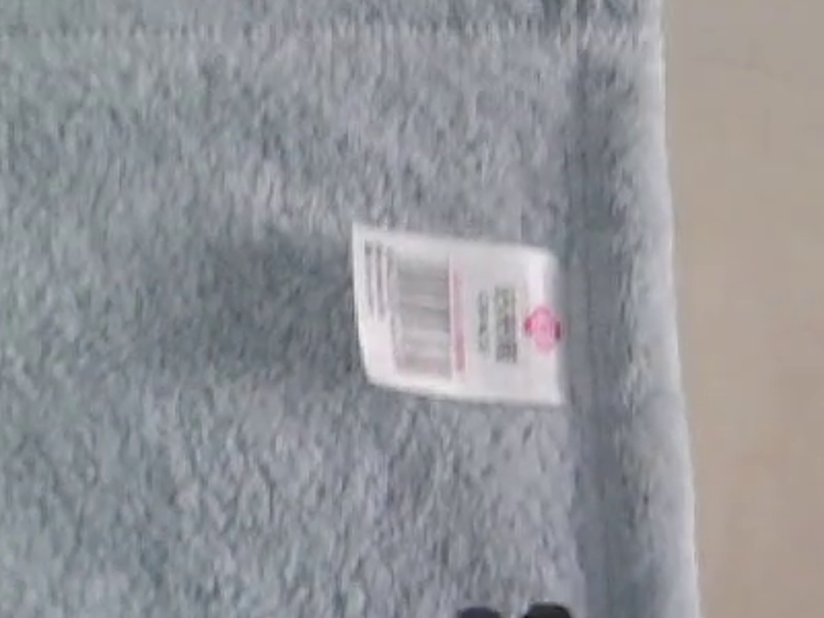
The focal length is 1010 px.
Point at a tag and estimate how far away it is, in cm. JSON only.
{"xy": [456, 314], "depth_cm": 20.8}
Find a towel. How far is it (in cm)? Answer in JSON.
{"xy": [178, 555], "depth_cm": 19.0}
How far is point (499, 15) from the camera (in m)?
0.223
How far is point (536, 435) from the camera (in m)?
0.205
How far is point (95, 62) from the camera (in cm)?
20.9
